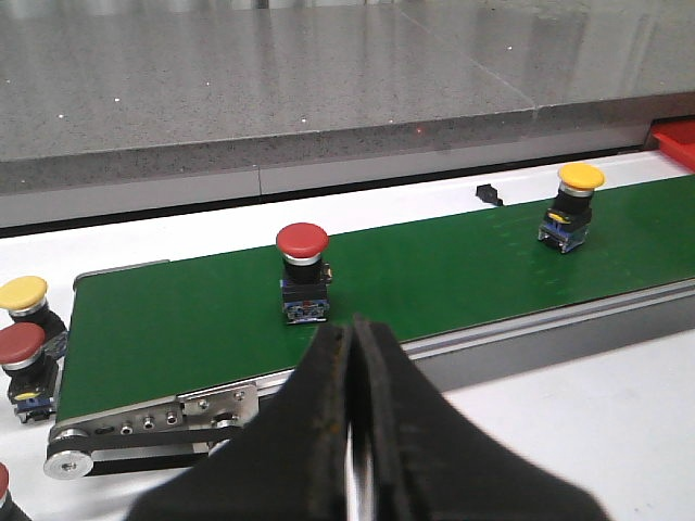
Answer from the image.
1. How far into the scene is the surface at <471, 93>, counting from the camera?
0.741 m
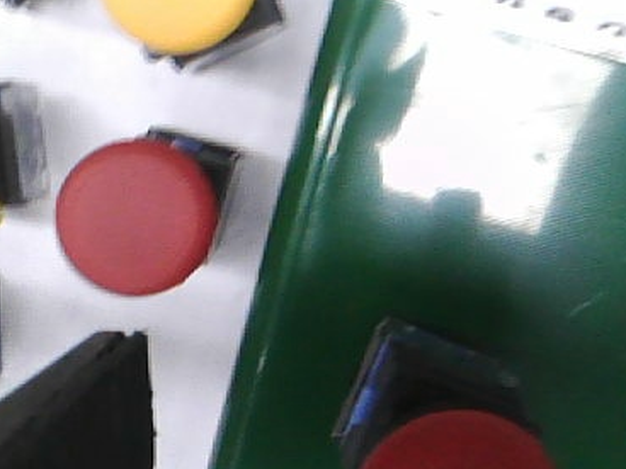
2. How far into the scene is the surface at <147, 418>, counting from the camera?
0.115 m
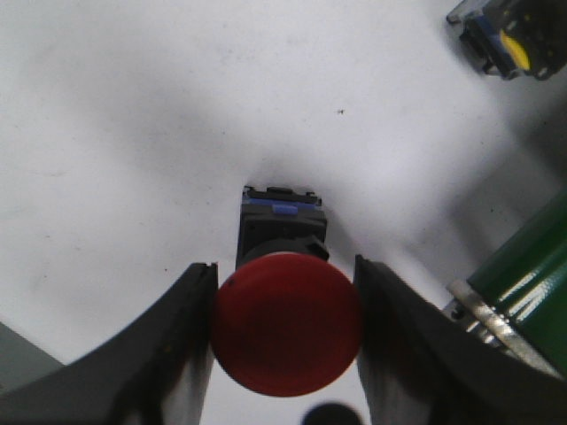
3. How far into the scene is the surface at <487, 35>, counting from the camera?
0.147 m
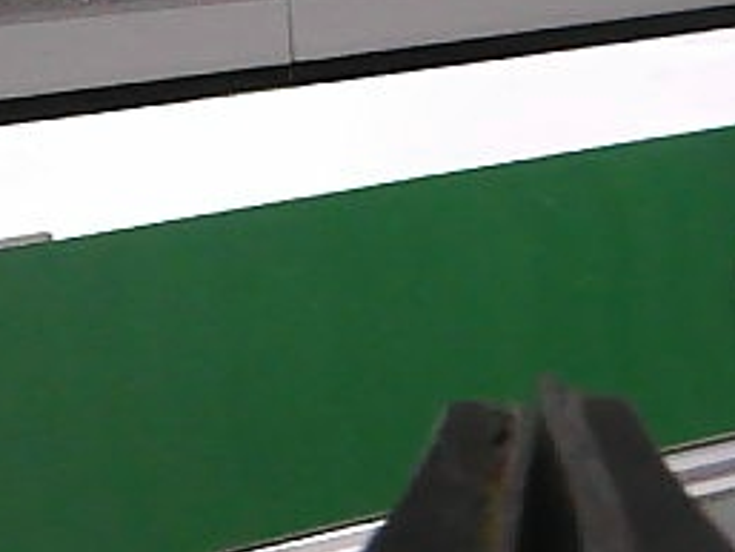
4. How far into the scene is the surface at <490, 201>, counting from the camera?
0.497 m
